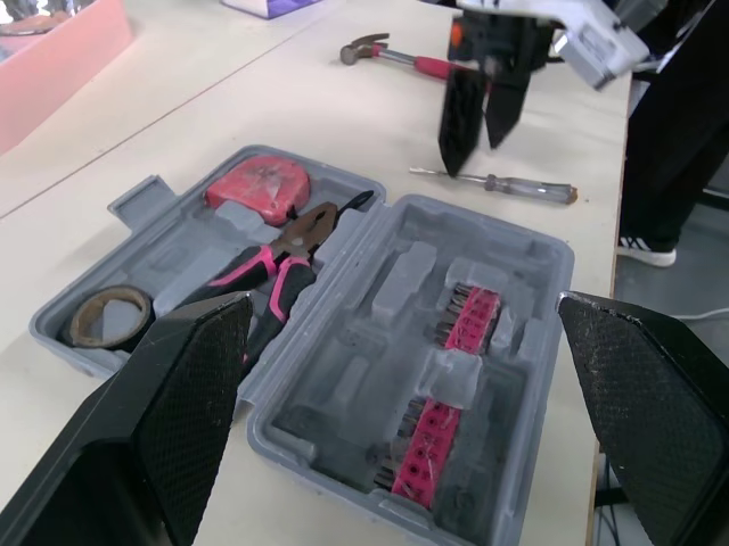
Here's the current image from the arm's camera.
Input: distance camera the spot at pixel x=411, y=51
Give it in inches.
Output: About 21.0 inches from the camera.
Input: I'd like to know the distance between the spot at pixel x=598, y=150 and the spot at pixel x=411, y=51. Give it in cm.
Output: Close to 25.1 centimeters.
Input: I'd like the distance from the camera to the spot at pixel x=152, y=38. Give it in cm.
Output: Maybe 51.1 centimeters.
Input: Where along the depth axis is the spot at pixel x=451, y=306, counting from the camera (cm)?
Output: I'd estimate 25.3 centimeters.
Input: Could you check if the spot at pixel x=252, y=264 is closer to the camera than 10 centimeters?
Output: nope
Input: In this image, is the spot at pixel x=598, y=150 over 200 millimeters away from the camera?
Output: yep
